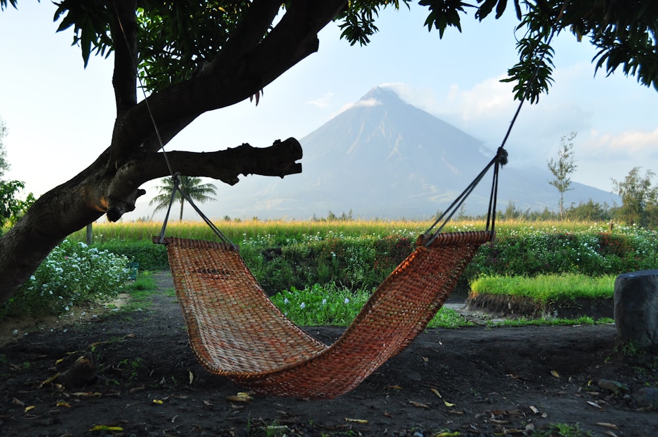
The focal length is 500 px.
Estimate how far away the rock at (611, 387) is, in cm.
257.6
